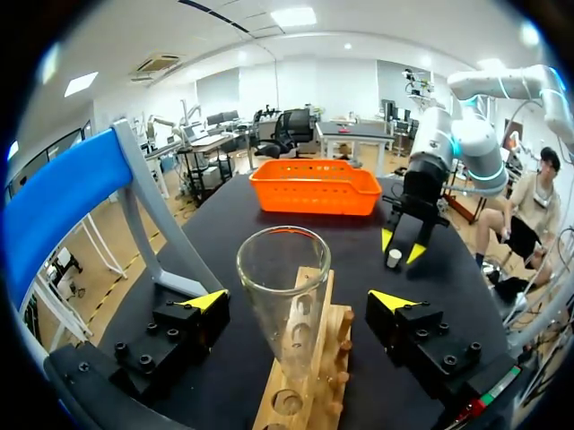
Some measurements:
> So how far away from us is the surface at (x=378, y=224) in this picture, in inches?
15.5 in.
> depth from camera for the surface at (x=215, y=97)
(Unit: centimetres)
440.5 cm.
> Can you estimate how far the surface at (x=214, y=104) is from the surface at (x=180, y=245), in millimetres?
6150 mm.
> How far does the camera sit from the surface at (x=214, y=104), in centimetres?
454.6 cm.
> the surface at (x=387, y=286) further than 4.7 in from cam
Yes.
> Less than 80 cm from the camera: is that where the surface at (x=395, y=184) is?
Yes.
